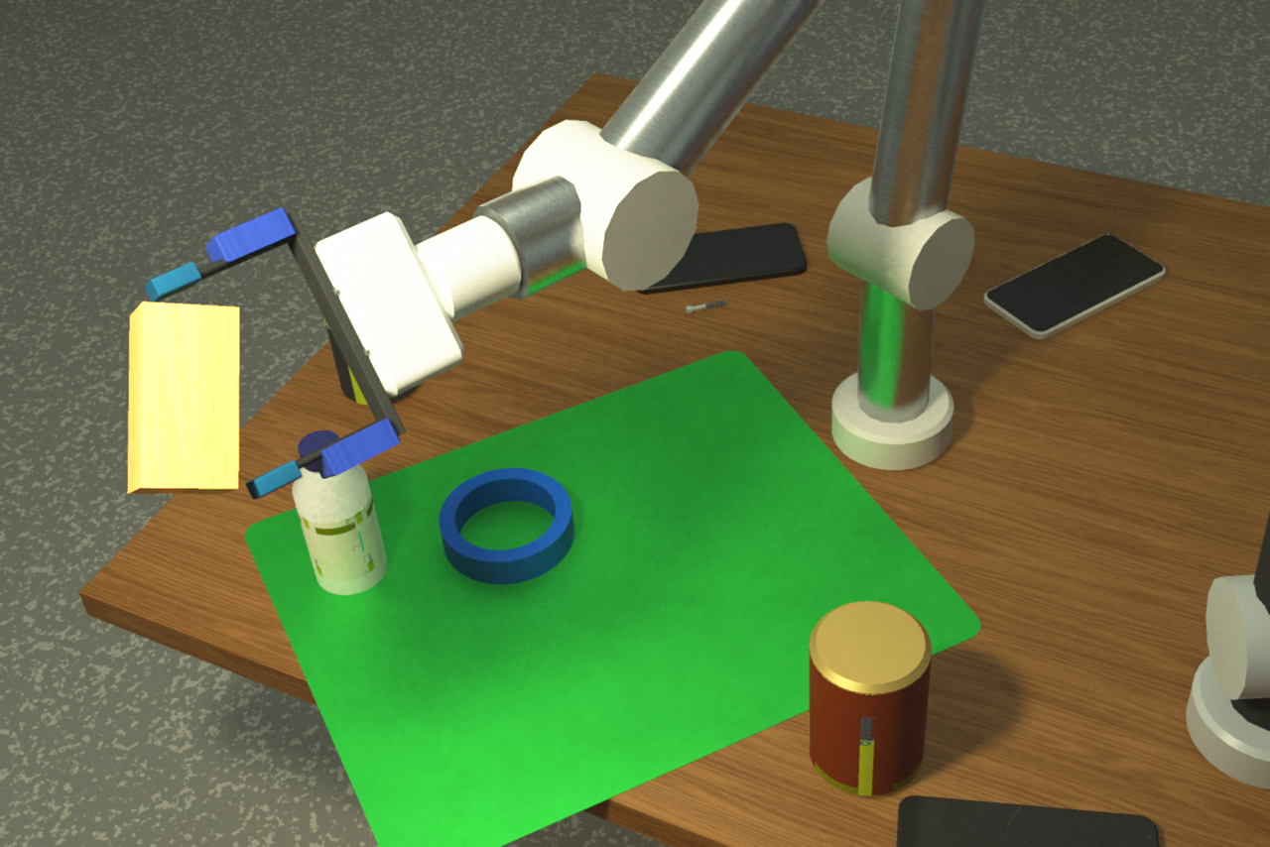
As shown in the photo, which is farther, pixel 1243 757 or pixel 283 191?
pixel 283 191

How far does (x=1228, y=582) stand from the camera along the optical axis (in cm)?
99.3

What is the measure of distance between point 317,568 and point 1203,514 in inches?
25.67

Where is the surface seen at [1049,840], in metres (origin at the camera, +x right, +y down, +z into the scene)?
(0.253, 0.255, 1.006)

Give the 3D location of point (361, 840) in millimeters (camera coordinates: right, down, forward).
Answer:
(-296, 451, 1780)

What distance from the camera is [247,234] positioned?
32.20 inches

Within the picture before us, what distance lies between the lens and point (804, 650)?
1.142 metres

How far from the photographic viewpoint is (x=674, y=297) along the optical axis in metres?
1.456

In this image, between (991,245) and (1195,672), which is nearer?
(1195,672)

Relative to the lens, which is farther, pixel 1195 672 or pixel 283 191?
pixel 283 191

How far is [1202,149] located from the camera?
8.767 feet

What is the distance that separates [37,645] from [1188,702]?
4.780 feet

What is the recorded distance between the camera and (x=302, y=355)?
7.954 feet

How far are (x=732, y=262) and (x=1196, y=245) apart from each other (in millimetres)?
411

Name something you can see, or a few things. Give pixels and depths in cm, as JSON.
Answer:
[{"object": "phone", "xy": [735, 258], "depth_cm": 148.0}]

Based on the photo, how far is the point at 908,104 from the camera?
3.601 ft

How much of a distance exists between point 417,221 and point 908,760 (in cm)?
180.1

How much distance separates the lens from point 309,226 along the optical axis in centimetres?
267.8
